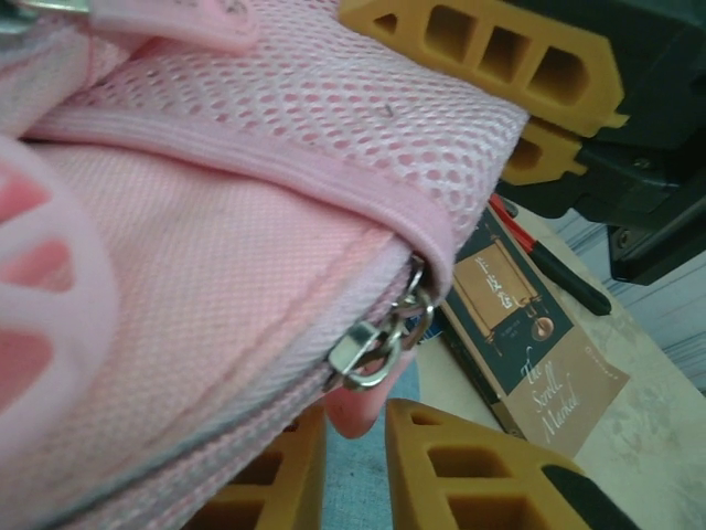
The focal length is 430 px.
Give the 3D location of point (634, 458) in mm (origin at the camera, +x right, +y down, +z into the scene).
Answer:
(251, 172, 373)

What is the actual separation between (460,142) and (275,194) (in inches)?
1.21

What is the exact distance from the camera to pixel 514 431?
304 millimetres

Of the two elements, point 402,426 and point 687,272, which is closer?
point 402,426

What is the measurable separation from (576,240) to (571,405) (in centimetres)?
34.2

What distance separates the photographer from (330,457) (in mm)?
201

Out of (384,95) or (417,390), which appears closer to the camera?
(384,95)

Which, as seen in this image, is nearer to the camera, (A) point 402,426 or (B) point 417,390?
(A) point 402,426

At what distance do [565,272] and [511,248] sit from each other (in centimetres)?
10.9

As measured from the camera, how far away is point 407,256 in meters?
0.06

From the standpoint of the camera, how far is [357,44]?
8.7cm

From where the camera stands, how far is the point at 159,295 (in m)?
0.05

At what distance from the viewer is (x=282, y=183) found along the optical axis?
6.1cm

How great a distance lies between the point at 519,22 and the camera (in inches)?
2.94

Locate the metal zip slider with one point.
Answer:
[381,342]

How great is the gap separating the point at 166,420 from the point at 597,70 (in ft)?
0.28

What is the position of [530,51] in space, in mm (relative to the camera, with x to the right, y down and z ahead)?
(33, -38, 77)

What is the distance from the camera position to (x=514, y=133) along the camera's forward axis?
3.18 inches
